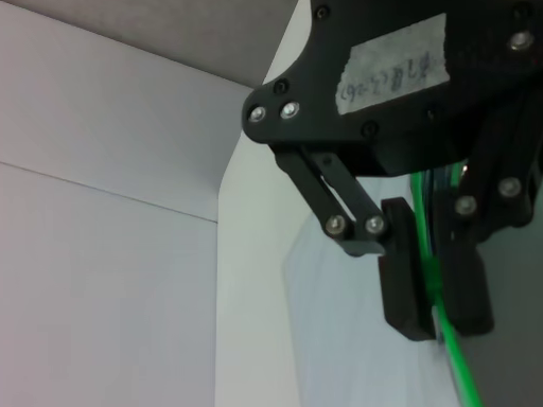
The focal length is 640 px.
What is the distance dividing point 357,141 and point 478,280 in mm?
46

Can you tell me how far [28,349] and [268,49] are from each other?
717 mm

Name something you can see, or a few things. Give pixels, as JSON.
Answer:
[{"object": "zipper", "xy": [466, 393]}, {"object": "bag", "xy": [360, 384]}]

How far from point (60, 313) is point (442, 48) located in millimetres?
659

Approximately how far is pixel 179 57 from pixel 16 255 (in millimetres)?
568

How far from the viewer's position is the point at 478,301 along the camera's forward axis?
0.506ft

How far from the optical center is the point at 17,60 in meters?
1.019

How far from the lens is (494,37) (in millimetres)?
156

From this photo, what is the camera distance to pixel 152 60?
3.867 feet

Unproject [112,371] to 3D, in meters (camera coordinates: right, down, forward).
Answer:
(-0.175, 0.186, 0.711)

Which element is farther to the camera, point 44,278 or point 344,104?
point 44,278

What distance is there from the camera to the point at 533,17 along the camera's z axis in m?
0.153

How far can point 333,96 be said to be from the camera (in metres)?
0.176

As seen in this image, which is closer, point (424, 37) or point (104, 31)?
point (424, 37)

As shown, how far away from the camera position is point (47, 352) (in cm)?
69.3

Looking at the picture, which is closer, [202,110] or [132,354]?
[132,354]

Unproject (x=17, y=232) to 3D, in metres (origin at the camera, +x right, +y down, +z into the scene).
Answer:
(-0.309, 0.036, 0.790)

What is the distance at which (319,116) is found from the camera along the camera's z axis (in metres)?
0.177
